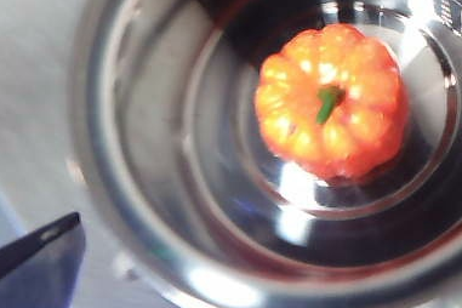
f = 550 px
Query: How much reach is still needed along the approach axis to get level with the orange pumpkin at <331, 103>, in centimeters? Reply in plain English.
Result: Along the tool axis, the orange pumpkin at <331, 103> sits beyond the tool tip by 12.6 cm.
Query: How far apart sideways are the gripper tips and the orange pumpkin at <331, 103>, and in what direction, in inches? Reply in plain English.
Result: The horizontal offset in the image from the tool tip to the orange pumpkin at <331, 103> is 1.0 in to the right.
